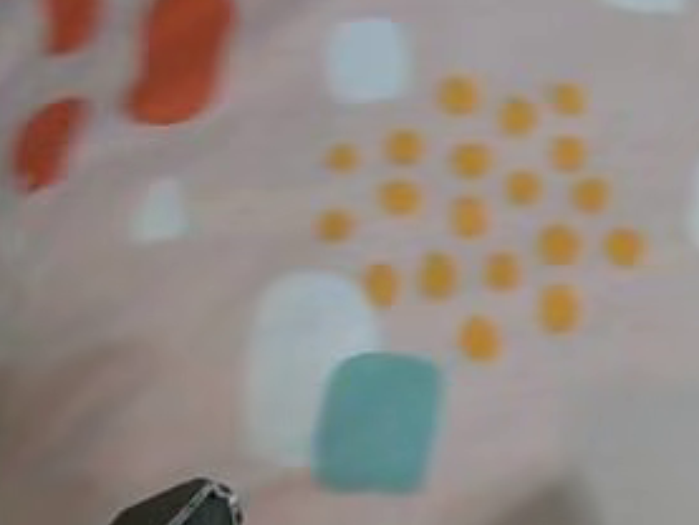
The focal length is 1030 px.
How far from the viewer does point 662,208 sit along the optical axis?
0.179m

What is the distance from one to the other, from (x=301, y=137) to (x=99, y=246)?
0.043 m

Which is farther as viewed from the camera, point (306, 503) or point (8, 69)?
point (8, 69)

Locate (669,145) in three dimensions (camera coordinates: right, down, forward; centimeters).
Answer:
(5.8, -2.1, 18.4)

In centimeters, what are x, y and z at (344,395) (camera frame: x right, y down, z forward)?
(-0.1, 2.2, 17.1)

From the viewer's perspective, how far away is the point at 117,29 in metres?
0.222

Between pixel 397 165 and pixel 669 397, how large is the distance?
0.210 feet

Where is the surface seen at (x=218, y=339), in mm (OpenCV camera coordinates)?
(-22, 13, 179)

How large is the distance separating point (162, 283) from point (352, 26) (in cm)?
6.0

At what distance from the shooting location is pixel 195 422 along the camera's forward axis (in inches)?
6.89

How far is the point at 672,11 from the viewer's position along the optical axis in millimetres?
196

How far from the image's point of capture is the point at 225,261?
18.6 cm

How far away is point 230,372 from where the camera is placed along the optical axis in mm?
176

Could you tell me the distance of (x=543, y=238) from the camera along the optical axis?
17.9 cm

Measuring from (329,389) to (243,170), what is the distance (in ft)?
0.153

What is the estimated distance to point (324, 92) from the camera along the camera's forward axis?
0.646 ft

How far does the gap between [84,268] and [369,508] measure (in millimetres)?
74

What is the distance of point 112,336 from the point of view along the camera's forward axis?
18.9cm
